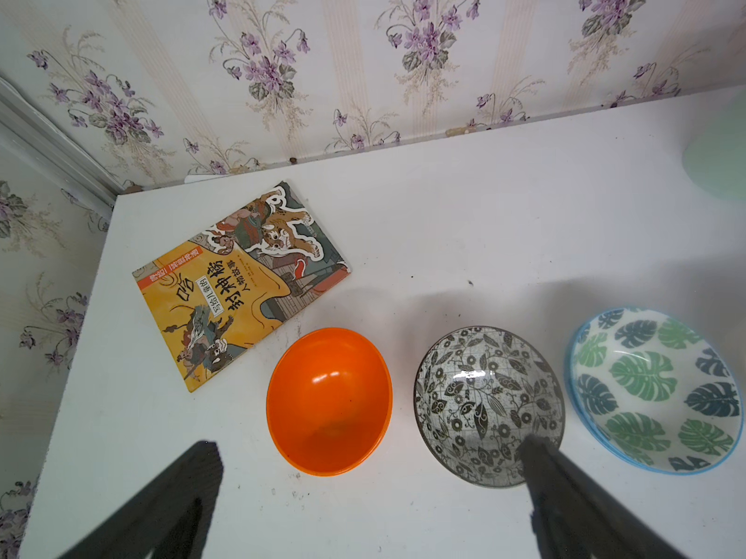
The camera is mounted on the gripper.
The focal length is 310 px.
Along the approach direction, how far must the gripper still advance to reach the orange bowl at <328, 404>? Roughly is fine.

6 in

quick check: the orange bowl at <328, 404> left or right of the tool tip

left

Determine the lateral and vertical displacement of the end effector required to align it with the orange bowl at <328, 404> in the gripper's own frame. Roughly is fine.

left: 2 in and down: 6 in

